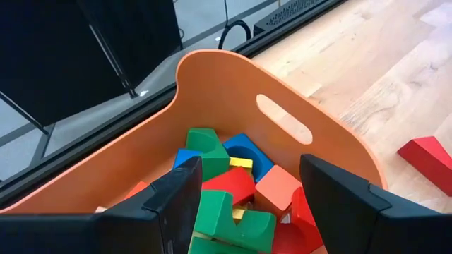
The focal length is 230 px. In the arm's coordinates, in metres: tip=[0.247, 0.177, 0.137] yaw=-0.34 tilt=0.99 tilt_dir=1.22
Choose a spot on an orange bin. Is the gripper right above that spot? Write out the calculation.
Orange bin: pixel (222, 80)
Where the gripper would land: (240, 222)
Offset right in the picture ~ -0.015 m
Offset up in the picture ~ 0.114 m
Picture right, in the arm's axes = (cos(yaw), sin(yaw)) = (cos(-0.34), sin(-0.34)) = (0.943, -0.333)
Picture up, in the arm's axes = (-sin(yaw), cos(yaw)) = (0.333, 0.943)
Move = offset right * picture right + offset up * picture up = -0.015 * (0.943, -0.333) + 0.114 * (0.333, 0.943) = (0.024, 0.112) m
Target = tip + move = (0.247, 0.177) + (0.024, 0.112) = (0.271, 0.289) m
Length of the move = sqrt(0.024**2 + 0.112**2) = 0.115 m
Lined up (within 0.02 m)? 0.115 >= 0.02, so no
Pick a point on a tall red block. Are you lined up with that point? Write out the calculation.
Tall red block: pixel (234, 182)
Where the gripper would land: (240, 222)
Offset right in the picture ~ -0.004 m
Offset up in the picture ~ 0.035 m
Picture right, in the arm's axes = (cos(yaw), sin(yaw)) = (cos(-0.34), sin(-0.34)) = (0.943, -0.333)
Picture up, in the arm's axes = (-sin(yaw), cos(yaw)) = (0.333, 0.943)
Move = offset right * picture right + offset up * picture up = -0.004 * (0.943, -0.333) + 0.035 * (0.333, 0.943) = (0.008, 0.034) m
Target = tip + move = (0.247, 0.177) + (0.008, 0.034) = (0.255, 0.211) m
Length of the move = sqrt(0.008**2 + 0.034**2) = 0.035 m
Lined up (within 0.02 m)? 0.035 >= 0.02, so no
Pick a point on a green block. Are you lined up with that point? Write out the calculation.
Green block: pixel (203, 140)
Where the gripper would land: (240, 222)
Offset right in the picture ~ -0.036 m
Offset up in the picture ~ 0.085 m
Picture right, in the arm's axes = (cos(yaw), sin(yaw)) = (cos(-0.34), sin(-0.34)) = (0.943, -0.333)
Picture up, in the arm's axes = (-sin(yaw), cos(yaw)) = (0.333, 0.943)
Move = offset right * picture right + offset up * picture up = -0.036 * (0.943, -0.333) + 0.085 * (0.333, 0.943) = (-0.006, 0.092) m
Target = tip + move = (0.247, 0.177) + (-0.006, 0.092) = (0.241, 0.269) m
Length of the move = sqrt((-0.006)**2 + 0.092**2) = 0.092 m
Lined up (within 0.02 m)? 0.092 >= 0.02, so no
